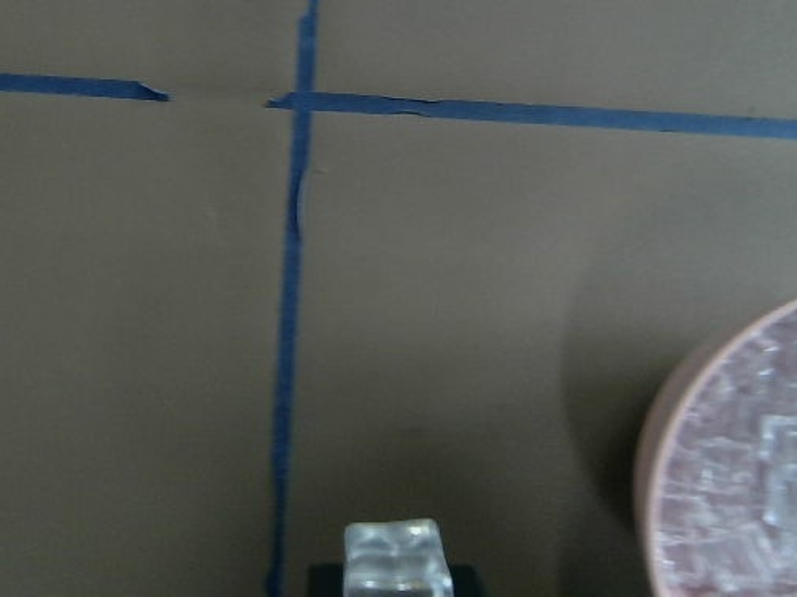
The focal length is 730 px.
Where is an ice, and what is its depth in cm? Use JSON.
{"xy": [394, 558], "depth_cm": 16.0}
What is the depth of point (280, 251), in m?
0.397
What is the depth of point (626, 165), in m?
0.383
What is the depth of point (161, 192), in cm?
40.2
